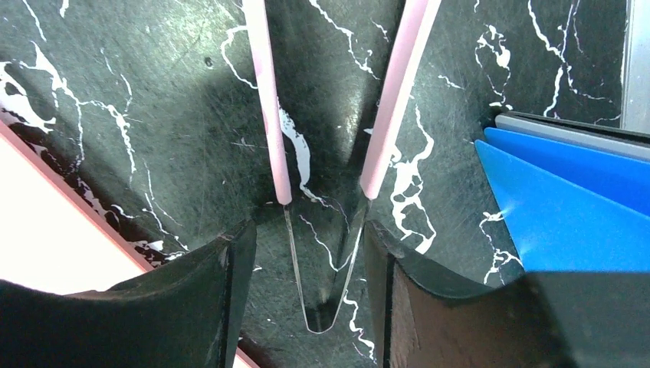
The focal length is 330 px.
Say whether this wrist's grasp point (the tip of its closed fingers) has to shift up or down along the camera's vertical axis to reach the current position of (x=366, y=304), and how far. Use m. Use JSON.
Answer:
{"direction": "down", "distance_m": 0.050}

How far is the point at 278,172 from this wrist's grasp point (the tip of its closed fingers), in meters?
0.028

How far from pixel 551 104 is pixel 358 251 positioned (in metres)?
0.113

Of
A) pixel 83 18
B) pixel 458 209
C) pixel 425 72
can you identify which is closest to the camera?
pixel 83 18

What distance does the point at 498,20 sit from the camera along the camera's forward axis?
0.425 feet

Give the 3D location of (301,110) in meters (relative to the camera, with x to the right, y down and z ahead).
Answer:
(-0.010, -0.031, 0.134)

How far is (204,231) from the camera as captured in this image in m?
0.153

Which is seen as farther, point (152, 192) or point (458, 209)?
point (458, 209)

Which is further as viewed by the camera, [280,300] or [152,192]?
[280,300]

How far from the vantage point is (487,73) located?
139mm

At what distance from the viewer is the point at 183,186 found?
0.142m

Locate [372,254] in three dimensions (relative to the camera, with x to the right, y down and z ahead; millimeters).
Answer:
(17, 23, 117)

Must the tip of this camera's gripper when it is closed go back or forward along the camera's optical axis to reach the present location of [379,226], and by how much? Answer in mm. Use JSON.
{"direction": "back", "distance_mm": 19}

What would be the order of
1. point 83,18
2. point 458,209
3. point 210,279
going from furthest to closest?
point 458,209 > point 83,18 > point 210,279

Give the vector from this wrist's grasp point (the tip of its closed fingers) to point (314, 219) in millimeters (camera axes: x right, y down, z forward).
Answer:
(3, -2, 10)

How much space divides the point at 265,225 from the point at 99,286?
0.084m

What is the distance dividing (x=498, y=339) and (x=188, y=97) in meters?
0.124

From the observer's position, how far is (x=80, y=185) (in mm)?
135

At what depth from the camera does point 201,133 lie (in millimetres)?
133

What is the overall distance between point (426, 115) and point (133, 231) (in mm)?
139

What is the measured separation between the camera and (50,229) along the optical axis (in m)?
0.139

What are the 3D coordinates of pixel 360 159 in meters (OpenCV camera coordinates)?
(0.016, -0.012, 0.148)

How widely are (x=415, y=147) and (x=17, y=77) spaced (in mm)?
153

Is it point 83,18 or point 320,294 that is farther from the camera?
point 320,294

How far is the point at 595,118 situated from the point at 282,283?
174 millimetres

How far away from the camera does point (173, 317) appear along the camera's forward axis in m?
0.066

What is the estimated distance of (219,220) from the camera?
0.152 metres
